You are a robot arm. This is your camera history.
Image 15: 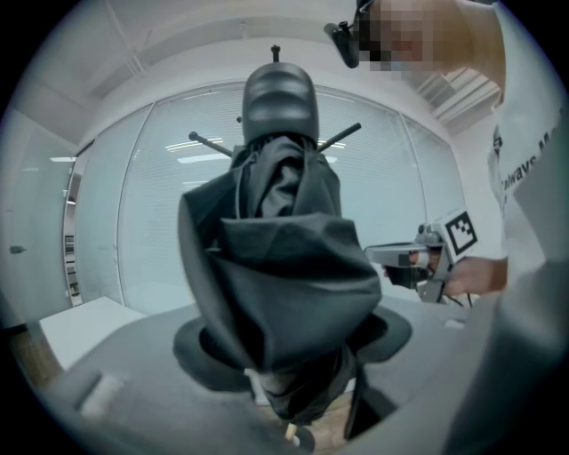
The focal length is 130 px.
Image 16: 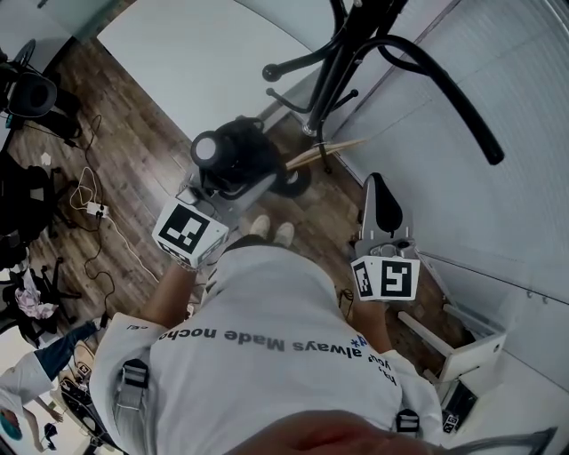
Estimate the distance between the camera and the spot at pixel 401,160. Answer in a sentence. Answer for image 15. The camera is separated from the spot at pixel 401,160 by 824 millimetres.
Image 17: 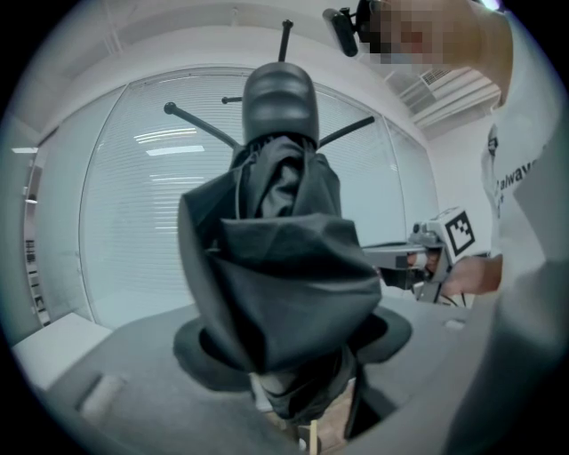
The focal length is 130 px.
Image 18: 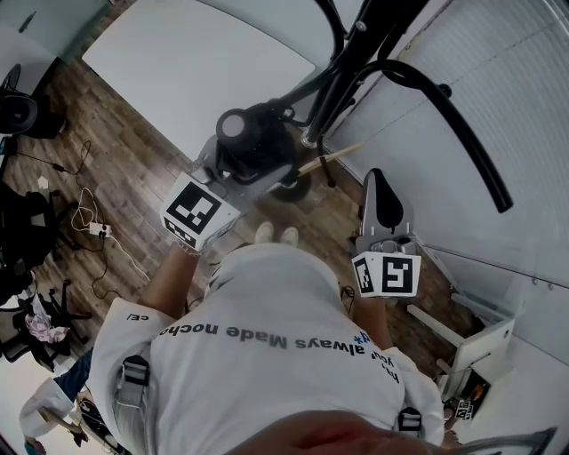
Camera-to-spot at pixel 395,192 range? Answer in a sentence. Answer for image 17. From the lens, the spot at pixel 395,192 is about 950 millimetres away.
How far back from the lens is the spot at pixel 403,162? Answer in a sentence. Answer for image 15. The distance from the camera to the spot at pixel 403,162 is 832 millimetres.
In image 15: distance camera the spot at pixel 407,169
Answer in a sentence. From where the picture was taken, the spot at pixel 407,169 is about 831 millimetres away.
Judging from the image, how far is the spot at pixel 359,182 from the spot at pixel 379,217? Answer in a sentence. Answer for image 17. The real-world distance between the spot at pixel 359,182 and the spot at pixel 379,217 is approximately 299 millimetres.
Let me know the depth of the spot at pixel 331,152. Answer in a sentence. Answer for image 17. The spot at pixel 331,152 lies at roughly 785 millimetres from the camera.
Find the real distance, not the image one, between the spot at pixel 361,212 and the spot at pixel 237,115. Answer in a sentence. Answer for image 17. A string stretched from the spot at pixel 361,212 to the spot at pixel 237,115 would measure 971 millimetres.
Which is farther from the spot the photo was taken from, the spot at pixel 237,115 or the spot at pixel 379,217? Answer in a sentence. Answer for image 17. Comparing the spot at pixel 379,217 and the spot at pixel 237,115, the more distant object is the spot at pixel 379,217.
